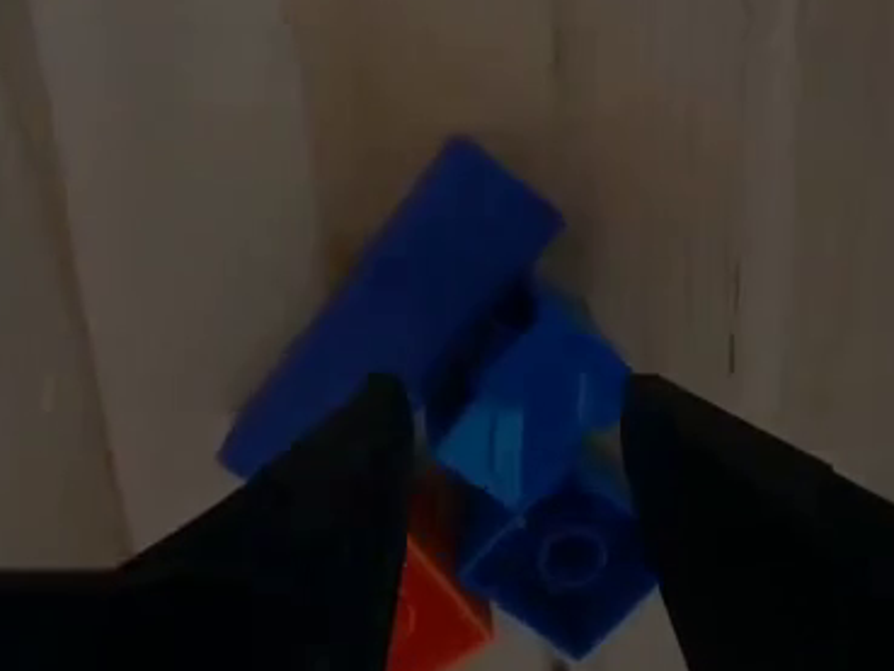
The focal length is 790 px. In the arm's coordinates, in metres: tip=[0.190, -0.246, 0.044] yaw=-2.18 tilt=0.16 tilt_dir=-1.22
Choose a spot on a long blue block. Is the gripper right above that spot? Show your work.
Long blue block: pixel (391, 306)
Where the gripper would land: (503, 367)
Gap right in the image ≈ -0.018 m
Gap up in the image ≈ 0.007 m
Image right, in the arm's axes = (cos(yaw), sin(yaw)) = (cos(-2.18), sin(-2.18)) = (-0.572, -0.820)
Image up, in the arm's axes = (-sin(yaw), cos(yaw)) = (0.820, -0.572)
Move = gap right × image right + gap up × image up = -0.018 × (-0.572, -0.820) + 0.007 × (0.820, -0.572) = (0.016, 0.011) m
New position = tip + move = (0.190, -0.246) + (0.016, 0.011) = (0.206, -0.235) m
Length of the move = √(0.016² + 0.011²) = 0.019 m
Lined up (within 0.02 m)? 0.019 < 0.02, so yes
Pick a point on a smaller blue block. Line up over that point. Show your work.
Smaller blue block: pixel (556, 560)
Where the gripper would land: (503, 367)
Gap right in the image ≈ 0.011 m
Gap up in the image ≈ -0.042 m
Image right, in the arm's axes = (cos(yaw), sin(yaw)) = (cos(-2.18), sin(-2.18)) = (-0.572, -0.820)
Image up, in the arm's axes = (-sin(yaw), cos(yaw)) = (0.820, -0.572)
Move = gap right × image right + gap up × image up = 0.011 × (-0.572, -0.820) + (-0.042) × (0.820, -0.572) = (-0.041, 0.015) m
New position = tip + move = (0.190, -0.246) + (-0.041, 0.015) = (0.149, -0.231) m
Length of the move = √((-0.041)² + 0.015²) = 0.044 m
Lined up to begin with (within 0.02 m)? 0.044 ≥ 0.02, so no
